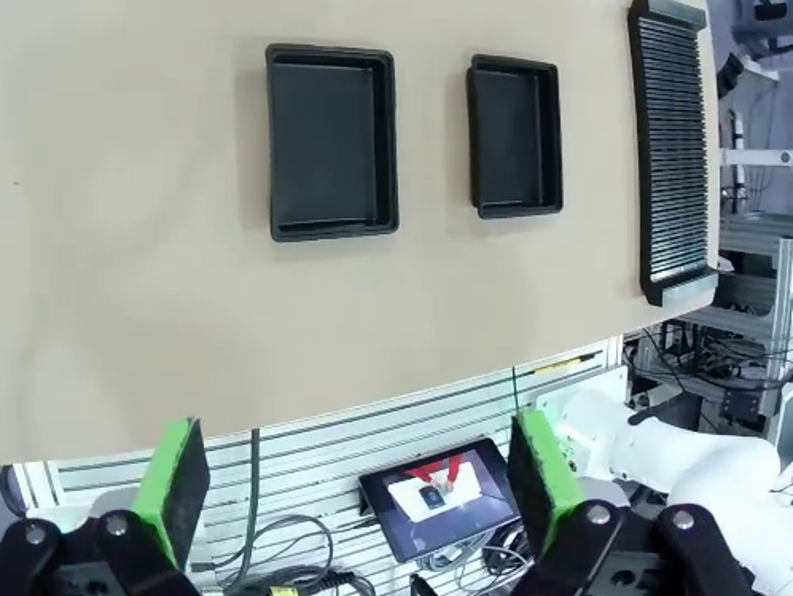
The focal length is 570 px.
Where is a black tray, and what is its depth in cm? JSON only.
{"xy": [330, 93], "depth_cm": 57.9}
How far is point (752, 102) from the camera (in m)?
2.634
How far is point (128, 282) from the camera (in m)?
0.515
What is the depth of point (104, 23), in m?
0.472
